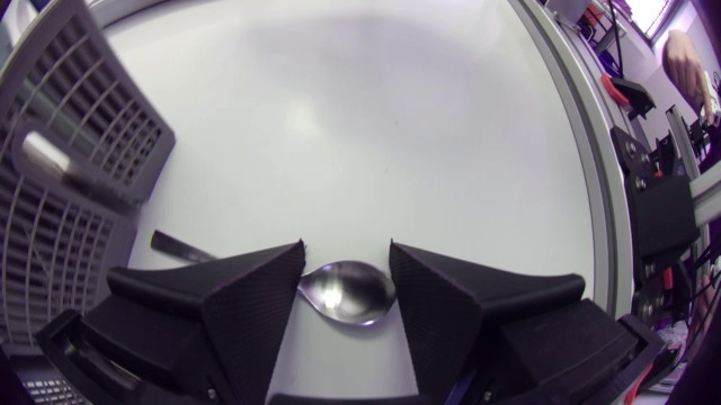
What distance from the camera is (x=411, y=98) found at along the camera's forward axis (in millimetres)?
151

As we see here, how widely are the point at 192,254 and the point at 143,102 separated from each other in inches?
3.30

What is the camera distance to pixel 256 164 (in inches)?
5.10

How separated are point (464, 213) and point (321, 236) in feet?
0.250

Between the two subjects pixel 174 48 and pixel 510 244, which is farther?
pixel 174 48

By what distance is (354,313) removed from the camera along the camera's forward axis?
0.315 feet

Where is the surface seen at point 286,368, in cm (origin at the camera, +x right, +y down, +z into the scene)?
(-3.0, 8.7, 9.5)

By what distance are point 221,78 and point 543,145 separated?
0.237m

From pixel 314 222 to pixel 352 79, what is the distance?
0.305 ft

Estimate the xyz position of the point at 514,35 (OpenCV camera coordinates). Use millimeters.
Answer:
(179, -162, 201)

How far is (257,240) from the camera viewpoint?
4.56 inches

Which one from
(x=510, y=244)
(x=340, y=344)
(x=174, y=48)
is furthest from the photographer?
(x=174, y=48)

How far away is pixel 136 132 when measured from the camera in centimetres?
9.7

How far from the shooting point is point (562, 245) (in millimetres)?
123

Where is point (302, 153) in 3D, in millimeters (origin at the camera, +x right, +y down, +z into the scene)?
(-25, -16, 133)

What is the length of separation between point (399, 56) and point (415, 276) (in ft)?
0.493

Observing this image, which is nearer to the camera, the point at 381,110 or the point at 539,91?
the point at 381,110

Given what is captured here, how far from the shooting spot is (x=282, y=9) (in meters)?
0.182

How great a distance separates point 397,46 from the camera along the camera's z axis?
0.169 meters

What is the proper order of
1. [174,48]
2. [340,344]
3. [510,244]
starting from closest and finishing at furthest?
1. [340,344]
2. [510,244]
3. [174,48]

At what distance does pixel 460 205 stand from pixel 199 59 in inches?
8.25

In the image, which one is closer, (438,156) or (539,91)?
(438,156)

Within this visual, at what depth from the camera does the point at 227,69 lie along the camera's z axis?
15.3 cm
